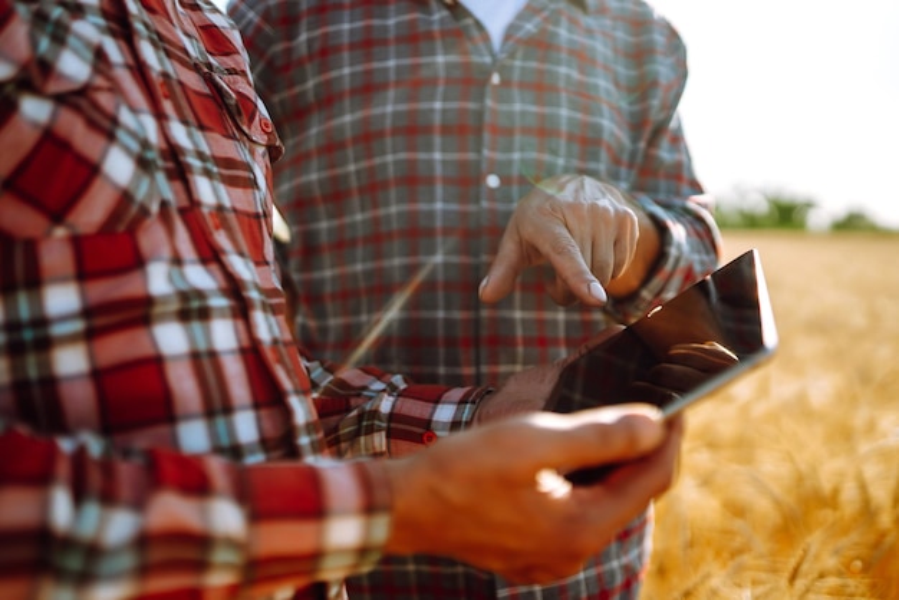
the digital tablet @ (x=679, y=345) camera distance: 800mm.
